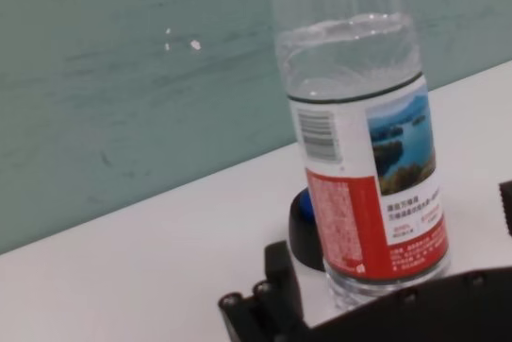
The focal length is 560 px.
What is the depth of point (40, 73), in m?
0.470
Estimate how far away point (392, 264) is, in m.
0.262
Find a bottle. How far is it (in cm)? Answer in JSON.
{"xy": [347, 46], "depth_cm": 23.8}
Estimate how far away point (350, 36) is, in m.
0.238
